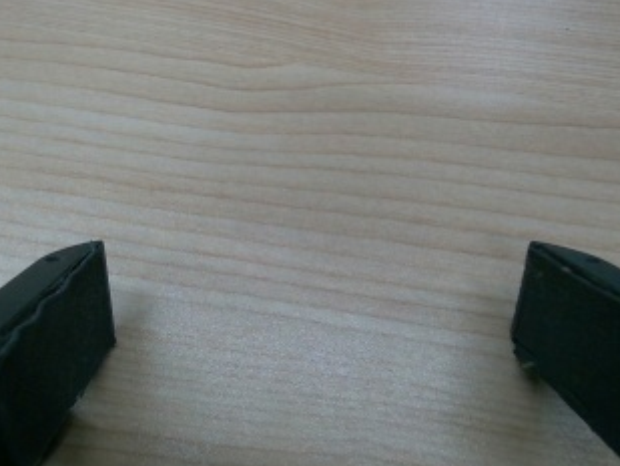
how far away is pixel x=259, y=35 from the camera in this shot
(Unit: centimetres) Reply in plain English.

Pixel x=259, y=35 is at a depth of 14.0 cm.

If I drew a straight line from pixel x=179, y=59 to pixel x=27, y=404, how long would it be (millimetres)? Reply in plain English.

Measured point to point, pixel x=179, y=59 and pixel x=27, y=404 are 109 mm apart.

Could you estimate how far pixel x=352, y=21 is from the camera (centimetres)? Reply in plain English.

The estimated depth of pixel x=352, y=21 from the camera is 14.5 cm.

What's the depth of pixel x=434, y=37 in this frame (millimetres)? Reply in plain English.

Measured from the camera, pixel x=434, y=37 is 144 mm away.

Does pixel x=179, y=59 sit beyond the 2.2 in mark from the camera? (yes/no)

yes

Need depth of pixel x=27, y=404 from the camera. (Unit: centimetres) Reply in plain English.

In camera coordinates, pixel x=27, y=404 has a depth of 5.8 cm.

